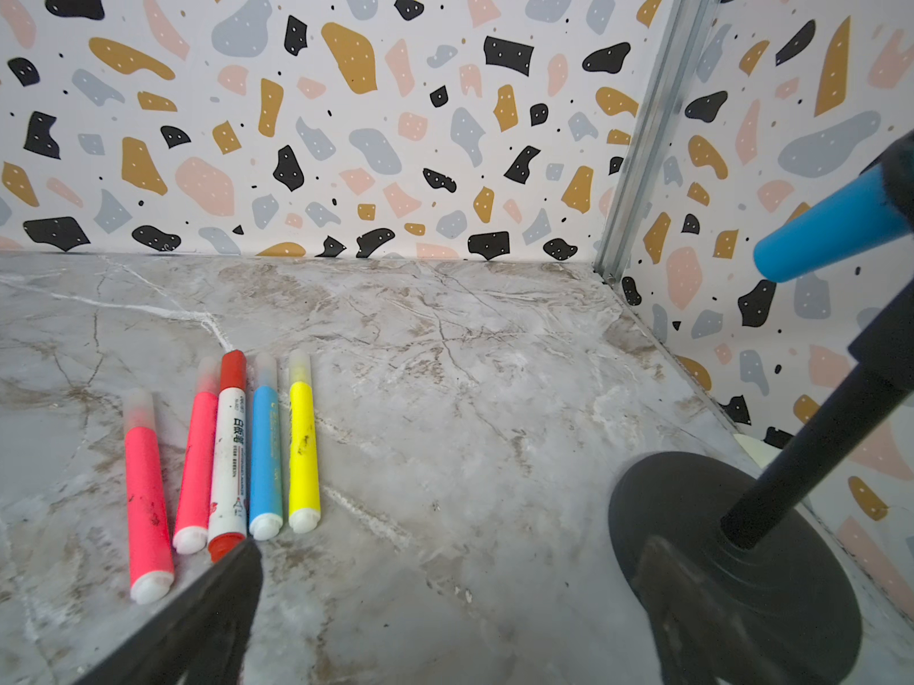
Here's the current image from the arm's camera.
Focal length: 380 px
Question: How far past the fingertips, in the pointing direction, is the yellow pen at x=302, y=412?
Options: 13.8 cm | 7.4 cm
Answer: 13.8 cm

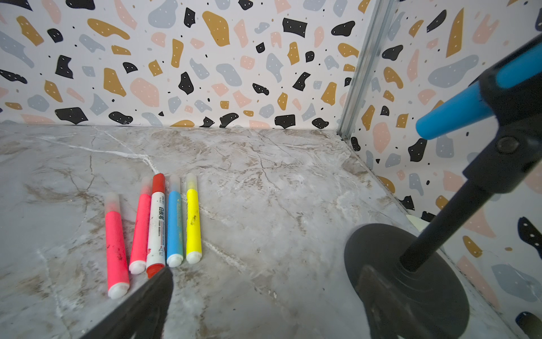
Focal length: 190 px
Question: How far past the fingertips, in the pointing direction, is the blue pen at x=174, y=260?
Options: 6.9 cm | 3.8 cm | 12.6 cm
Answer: 6.9 cm

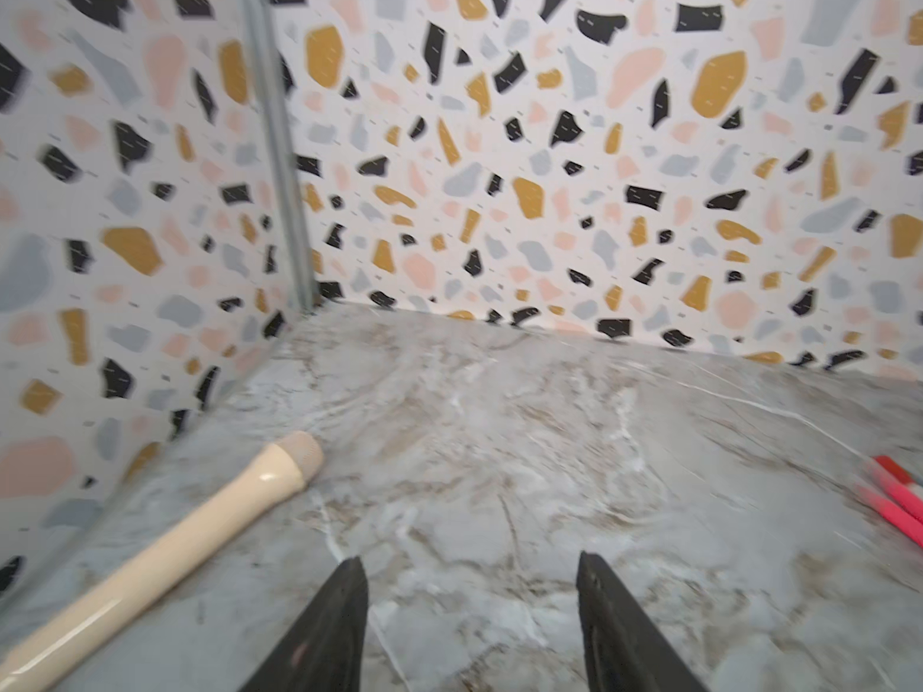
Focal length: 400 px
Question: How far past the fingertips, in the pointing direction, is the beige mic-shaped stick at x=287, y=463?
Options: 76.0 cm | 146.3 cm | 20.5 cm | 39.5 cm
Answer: 20.5 cm

